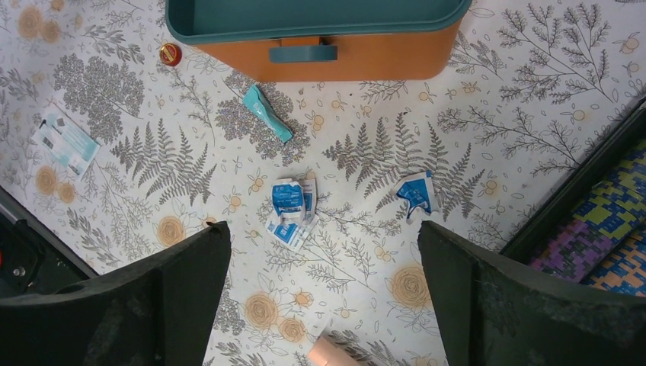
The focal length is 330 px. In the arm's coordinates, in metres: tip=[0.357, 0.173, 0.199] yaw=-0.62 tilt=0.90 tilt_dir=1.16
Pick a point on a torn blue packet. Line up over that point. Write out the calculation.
Torn blue packet: at (414, 188)
Where the gripper would land: (377, 204)
Offset right in the image ~ 0.037 m
Offset up in the image ~ 0.015 m
Image right, in the arm's axes = (cos(yaw), sin(yaw)) = (cos(-0.62), sin(-0.62)) = (0.814, -0.581)
Image up, in the arm's axes = (-sin(yaw), cos(yaw)) = (0.581, 0.814)
Move = offset right * image right + offset up * image up = 0.037 * (0.814, -0.581) + 0.015 * (0.581, 0.814) = (0.039, -0.009) m
New position = tip + move = (0.357, 0.173) + (0.039, -0.009) = (0.396, 0.164) m
Distance to move = sqrt(0.039**2 + (-0.009)**2) = 0.040 m
Lined up before the move (within 0.02 m)? 0.040 >= 0.02, so no
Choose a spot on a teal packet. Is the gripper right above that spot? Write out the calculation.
Teal packet: at (254, 101)
Where the gripper would land: (377, 204)
Offset right in the image ~ -0.132 m
Offset up in the image ~ 0.112 m
Image right, in the arm's axes = (cos(yaw), sin(yaw)) = (cos(-0.62), sin(-0.62)) = (0.814, -0.581)
Image up, in the arm's axes = (-sin(yaw), cos(yaw)) = (0.581, 0.814)
Move = offset right * image right + offset up * image up = -0.132 * (0.814, -0.581) + 0.112 * (0.581, 0.814) = (-0.042, 0.168) m
New position = tip + move = (0.357, 0.173) + (-0.042, 0.168) = (0.315, 0.341) m
Distance to move = sqrt((-0.042)**2 + 0.168**2) = 0.173 m
Lined up (within 0.02 m)? 0.173 >= 0.02, so no
